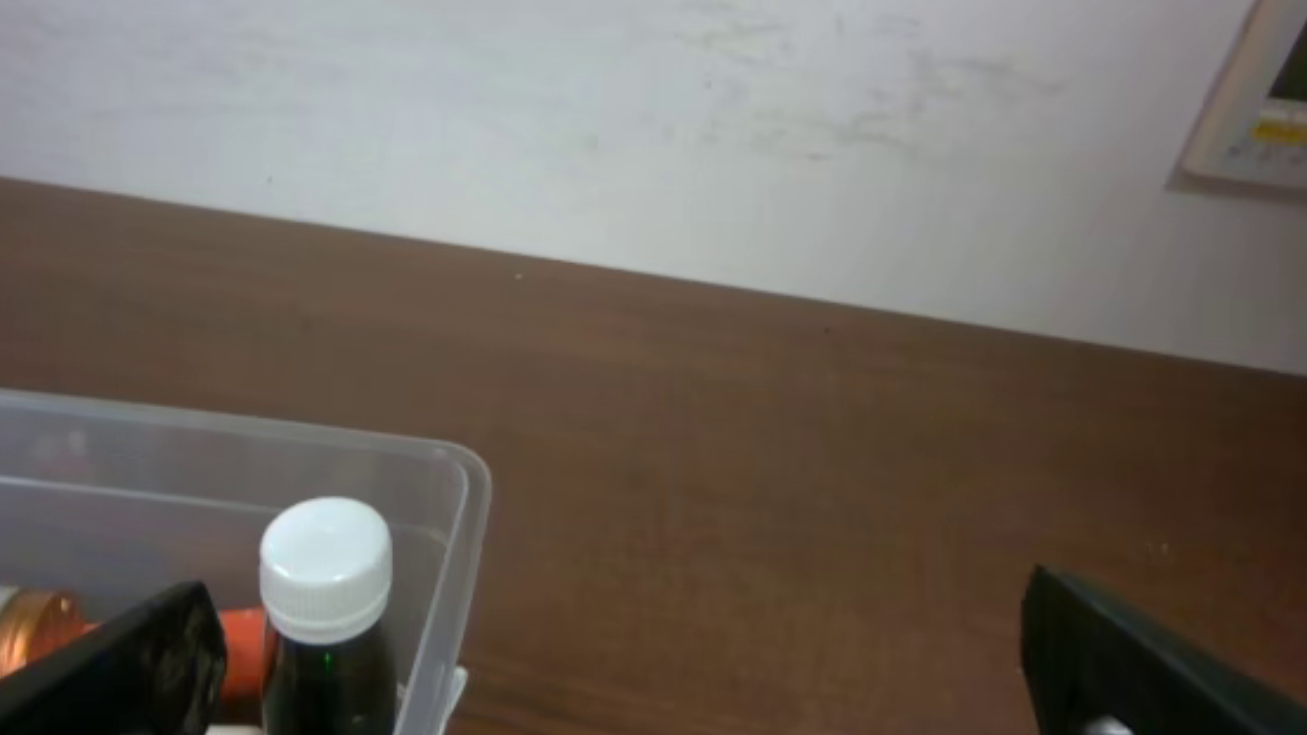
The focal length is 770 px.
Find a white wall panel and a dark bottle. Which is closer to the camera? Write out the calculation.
White wall panel: at (1284, 81), depth ≈ 48.7 cm
Dark bottle: at (327, 627), depth ≈ 17.4 cm
Comparison: 17.4 < 48.7
Closer to the camera: dark bottle
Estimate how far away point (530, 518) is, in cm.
36.1
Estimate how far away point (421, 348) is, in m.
0.487
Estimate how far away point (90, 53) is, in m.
0.609
